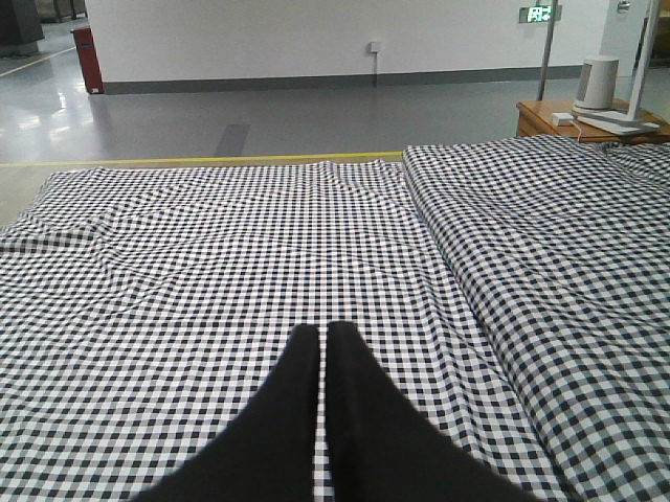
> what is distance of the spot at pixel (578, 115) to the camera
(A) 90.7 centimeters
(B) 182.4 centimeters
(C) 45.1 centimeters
B
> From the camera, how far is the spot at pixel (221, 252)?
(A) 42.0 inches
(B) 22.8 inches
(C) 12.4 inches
A
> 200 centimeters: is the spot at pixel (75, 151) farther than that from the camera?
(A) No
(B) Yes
B
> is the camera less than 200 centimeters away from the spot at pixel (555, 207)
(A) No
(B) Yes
B
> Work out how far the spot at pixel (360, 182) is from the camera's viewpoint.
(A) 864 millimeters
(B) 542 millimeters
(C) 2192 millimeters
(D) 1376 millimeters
D
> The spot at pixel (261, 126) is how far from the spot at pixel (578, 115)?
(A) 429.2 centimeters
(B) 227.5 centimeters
B
